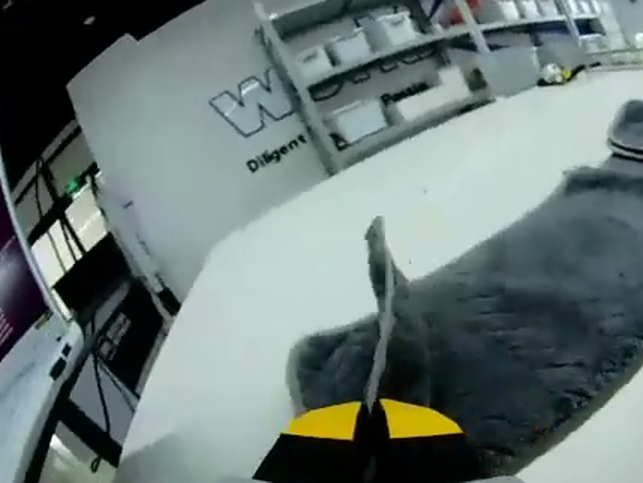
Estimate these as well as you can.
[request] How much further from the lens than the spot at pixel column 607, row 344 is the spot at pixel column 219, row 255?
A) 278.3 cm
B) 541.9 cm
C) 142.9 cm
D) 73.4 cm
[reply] D
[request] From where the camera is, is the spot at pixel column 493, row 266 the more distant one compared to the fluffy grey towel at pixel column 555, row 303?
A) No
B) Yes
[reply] B
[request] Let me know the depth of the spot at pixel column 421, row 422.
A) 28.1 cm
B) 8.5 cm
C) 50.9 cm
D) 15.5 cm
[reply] B
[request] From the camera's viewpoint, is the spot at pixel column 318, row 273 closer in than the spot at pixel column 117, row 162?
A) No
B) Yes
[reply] B
